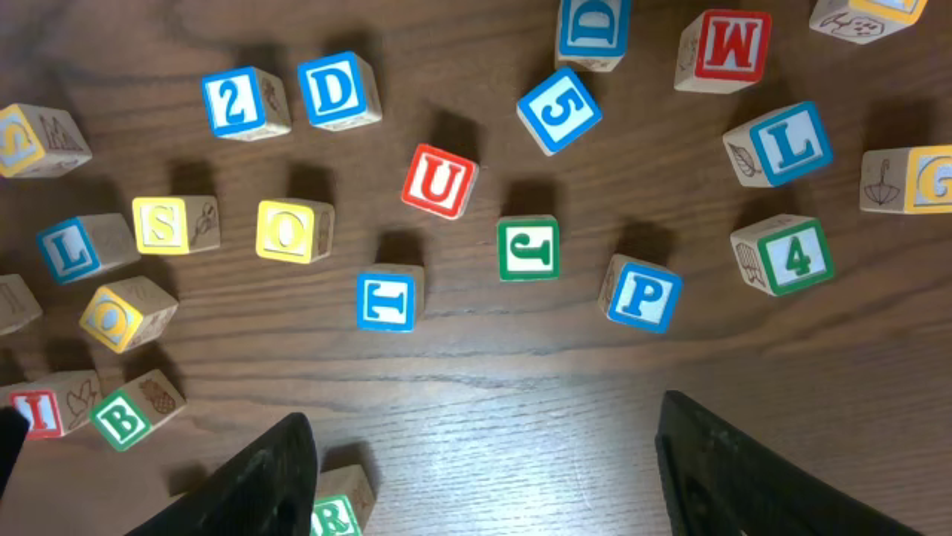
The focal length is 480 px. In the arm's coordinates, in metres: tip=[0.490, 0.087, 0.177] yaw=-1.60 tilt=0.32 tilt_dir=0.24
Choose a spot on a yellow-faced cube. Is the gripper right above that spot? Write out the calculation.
Yellow-faced cube: pixel (295, 221)
Going straight down, the gripper lands at: (501, 290)
Error right in the image ≈ -0.105 m
Error up in the image ≈ 0.040 m
Image right, in the arm's axes = (cos(yaw), sin(yaw)) = (cos(-1.60), sin(-1.60)) = (-0.029, -1.000)
Image up, in the arm's axes = (-sin(yaw), cos(yaw)) = (1.000, -0.029)
Move = error right · image right + error up · image up = -0.105 · (-0.029, -1.000) + 0.040 · (1.000, -0.029) = (0.043, 0.104) m
Target = tip + move = (0.490, 0.087) + (0.043, 0.104) = (0.533, 0.191) m
Distance to move = √(0.043² + 0.104²) = 0.113 m
Lined up (within 0.02 m)? 0.113 ≥ 0.02, so no
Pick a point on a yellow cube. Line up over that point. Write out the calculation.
Yellow cube: pixel (130, 310)
Going straight down, the gripper lands at: (501, 290)
Error right in the image ≈ -0.204 m
Error up in the image ≈ -0.010 m
Image right, in the arm's axes = (cos(yaw), sin(yaw)) = (cos(-1.60), sin(-1.60)) = (-0.029, -1.000)
Image up, in the arm's axes = (-sin(yaw), cos(yaw)) = (1.000, -0.029)
Move = error right · image right + error up · image up = -0.204 · (-0.029, -1.000) + (-0.010) · (1.000, -0.029) = (-0.004, 0.204) m
Target = tip + move = (0.490, 0.087) + (-0.004, 0.204) = (0.486, 0.291) m
Distance to move = √((-0.004)² + 0.204²) = 0.204 m
Lined up already (within 0.02 m)? 0.204 ≥ 0.02, so no
